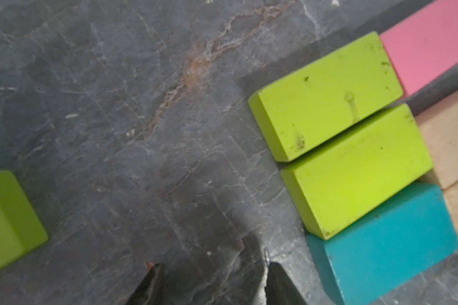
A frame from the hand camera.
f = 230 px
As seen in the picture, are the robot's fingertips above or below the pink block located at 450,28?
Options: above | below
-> below
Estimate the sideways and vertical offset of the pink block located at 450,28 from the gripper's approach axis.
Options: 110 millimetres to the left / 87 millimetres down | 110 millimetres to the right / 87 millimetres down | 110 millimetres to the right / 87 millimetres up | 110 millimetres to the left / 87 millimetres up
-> 110 millimetres to the right / 87 millimetres up
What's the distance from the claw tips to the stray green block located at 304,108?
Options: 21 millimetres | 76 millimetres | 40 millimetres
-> 76 millimetres
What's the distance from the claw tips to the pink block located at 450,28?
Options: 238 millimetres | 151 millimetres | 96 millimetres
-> 151 millimetres
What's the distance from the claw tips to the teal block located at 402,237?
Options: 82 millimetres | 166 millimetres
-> 82 millimetres
